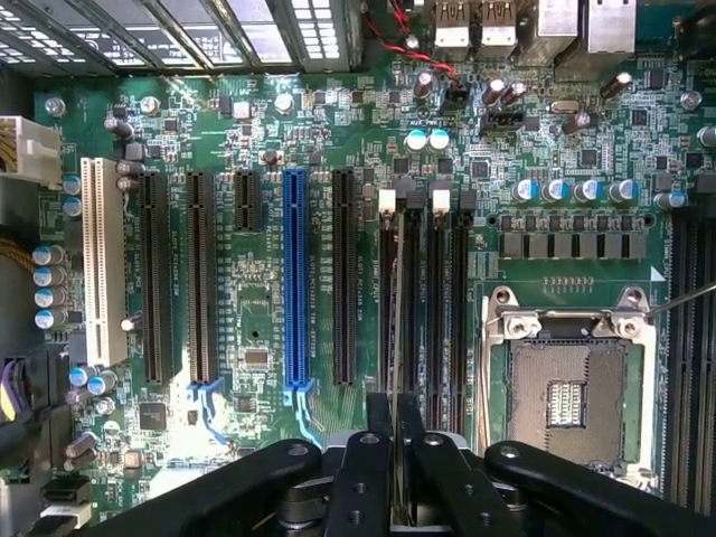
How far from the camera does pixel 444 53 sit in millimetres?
175

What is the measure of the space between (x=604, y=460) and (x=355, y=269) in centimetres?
13.7

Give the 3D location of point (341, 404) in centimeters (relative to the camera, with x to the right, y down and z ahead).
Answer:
(-0.7, 5.8, 19.4)

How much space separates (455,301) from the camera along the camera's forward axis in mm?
188

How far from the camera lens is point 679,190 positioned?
185mm

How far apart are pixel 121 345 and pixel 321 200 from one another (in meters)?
0.107

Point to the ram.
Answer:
(397, 337)

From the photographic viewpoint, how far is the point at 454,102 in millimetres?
176

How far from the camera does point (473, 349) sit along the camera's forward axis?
190 millimetres

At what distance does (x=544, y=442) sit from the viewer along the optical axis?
0.190 meters

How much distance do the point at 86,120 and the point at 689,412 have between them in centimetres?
29.2

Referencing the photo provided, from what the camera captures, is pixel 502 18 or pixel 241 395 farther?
pixel 241 395

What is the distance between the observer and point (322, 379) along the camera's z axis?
0.194 m

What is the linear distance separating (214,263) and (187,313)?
26 mm

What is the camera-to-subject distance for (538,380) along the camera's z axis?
18.9 cm

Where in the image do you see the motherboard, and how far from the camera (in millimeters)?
(258,314), 194 millimeters

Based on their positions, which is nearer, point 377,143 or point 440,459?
point 440,459

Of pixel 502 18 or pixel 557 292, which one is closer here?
pixel 502 18

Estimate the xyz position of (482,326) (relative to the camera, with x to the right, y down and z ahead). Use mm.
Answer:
(53, 22, 187)
